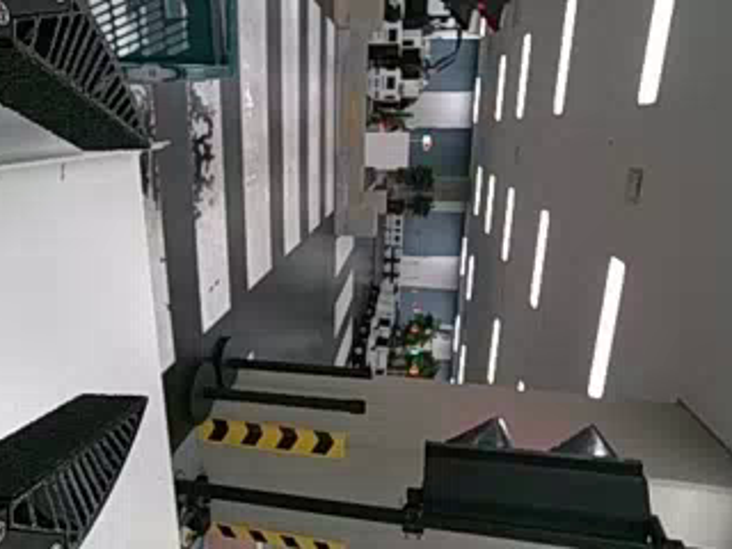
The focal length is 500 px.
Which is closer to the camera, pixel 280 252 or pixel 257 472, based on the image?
pixel 257 472

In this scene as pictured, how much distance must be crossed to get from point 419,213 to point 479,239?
2.540 m

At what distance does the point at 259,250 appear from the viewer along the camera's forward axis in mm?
3481

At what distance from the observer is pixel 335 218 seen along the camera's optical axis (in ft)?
21.936

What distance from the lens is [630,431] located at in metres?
2.763

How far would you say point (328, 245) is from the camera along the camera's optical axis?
6.311m

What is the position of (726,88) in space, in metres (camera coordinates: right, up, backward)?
(1.938, 1.012, -2.839)

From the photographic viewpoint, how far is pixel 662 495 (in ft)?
7.853

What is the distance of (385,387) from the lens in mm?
3167

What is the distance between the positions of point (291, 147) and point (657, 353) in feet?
10.195

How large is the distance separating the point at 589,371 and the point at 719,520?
2.206 metres

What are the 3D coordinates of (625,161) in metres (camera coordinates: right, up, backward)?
(2.019, 0.890, -4.050)

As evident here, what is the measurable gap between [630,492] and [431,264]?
12.738 metres

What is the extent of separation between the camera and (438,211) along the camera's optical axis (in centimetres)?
1408.1

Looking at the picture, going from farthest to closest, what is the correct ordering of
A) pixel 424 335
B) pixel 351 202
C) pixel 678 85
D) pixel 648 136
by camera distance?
pixel 424 335 → pixel 351 202 → pixel 648 136 → pixel 678 85

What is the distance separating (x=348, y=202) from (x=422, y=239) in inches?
295.09

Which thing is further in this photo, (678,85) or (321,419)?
(678,85)

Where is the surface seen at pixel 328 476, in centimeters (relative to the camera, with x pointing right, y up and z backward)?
(-20.2, -105.8, -258.0)

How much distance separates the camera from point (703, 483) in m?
2.377

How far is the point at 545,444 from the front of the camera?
2.635 m

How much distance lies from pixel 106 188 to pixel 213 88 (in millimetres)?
2268

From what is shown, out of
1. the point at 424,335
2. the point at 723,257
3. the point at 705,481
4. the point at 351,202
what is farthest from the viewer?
the point at 424,335

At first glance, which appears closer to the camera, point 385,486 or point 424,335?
point 385,486
